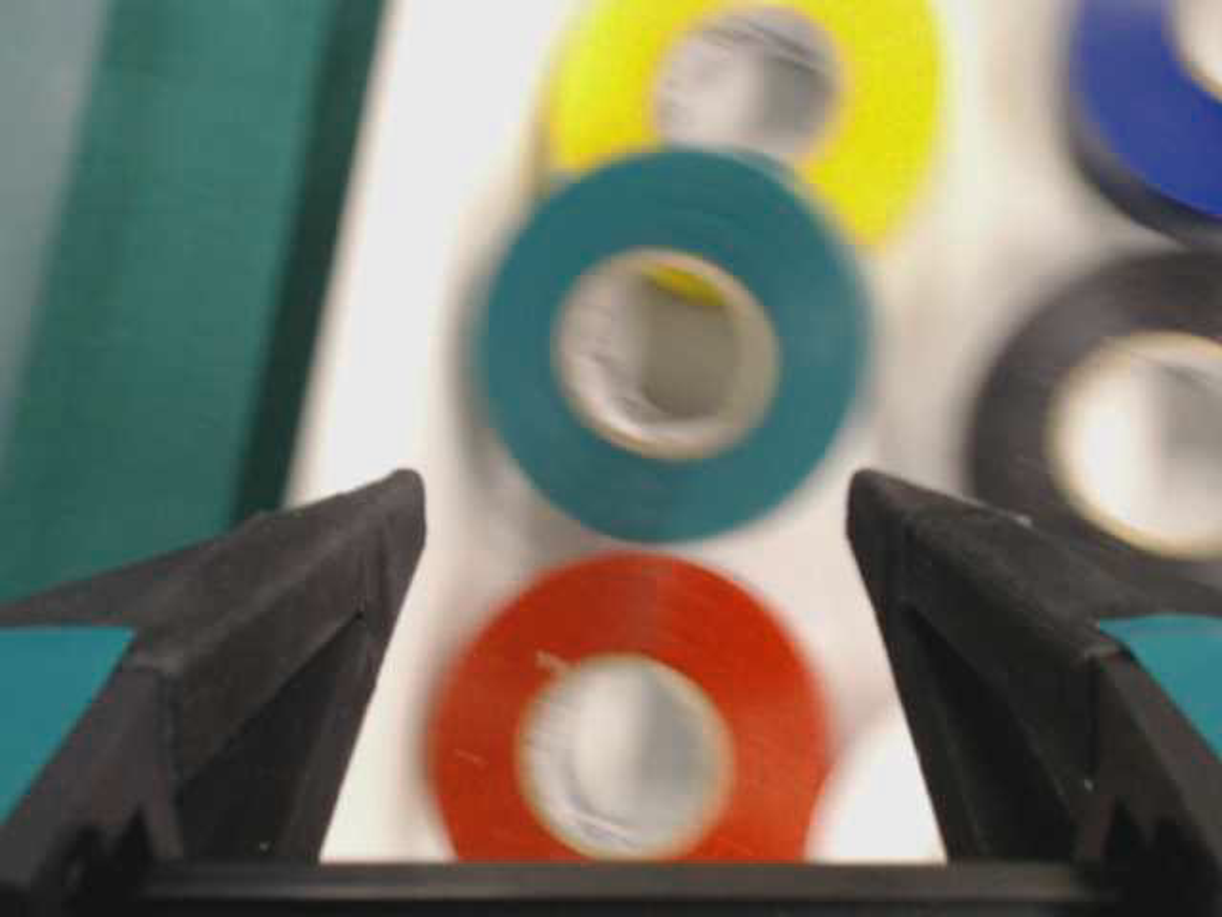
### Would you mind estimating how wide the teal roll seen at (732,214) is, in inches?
approx. 2.7 in

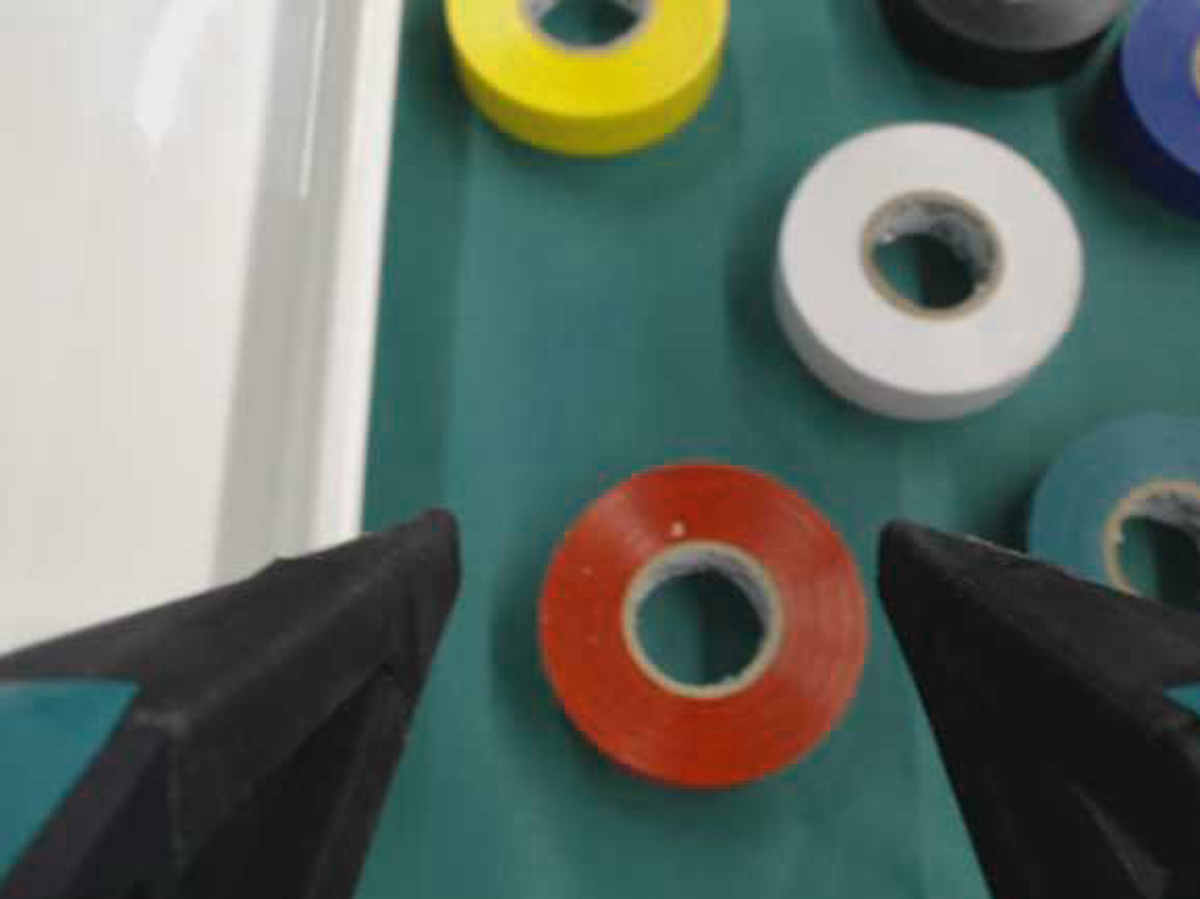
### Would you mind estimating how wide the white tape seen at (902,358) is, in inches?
approx. 3.0 in

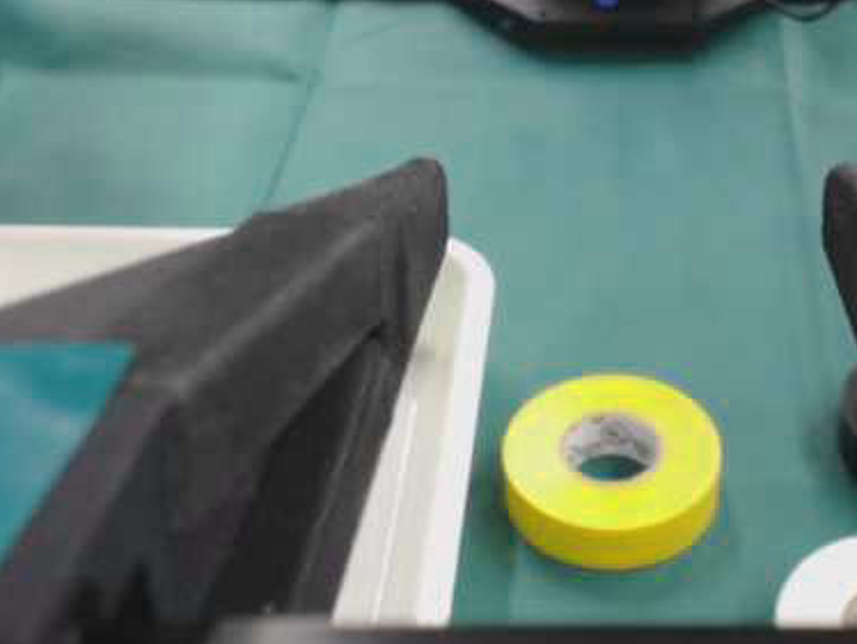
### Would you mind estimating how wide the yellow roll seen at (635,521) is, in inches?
approx. 2.8 in

